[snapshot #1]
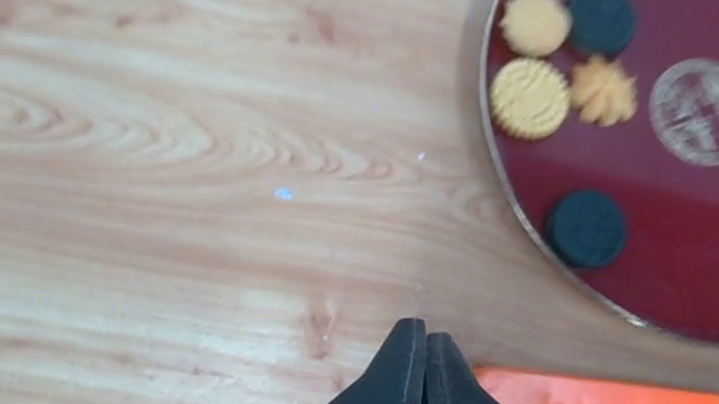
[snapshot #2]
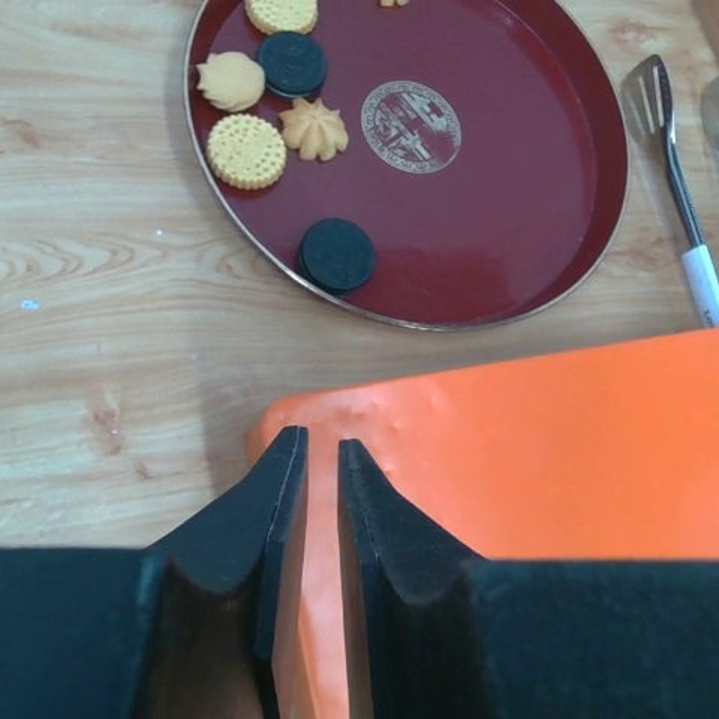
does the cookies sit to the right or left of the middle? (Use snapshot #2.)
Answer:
left
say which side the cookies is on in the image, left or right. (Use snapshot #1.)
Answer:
right
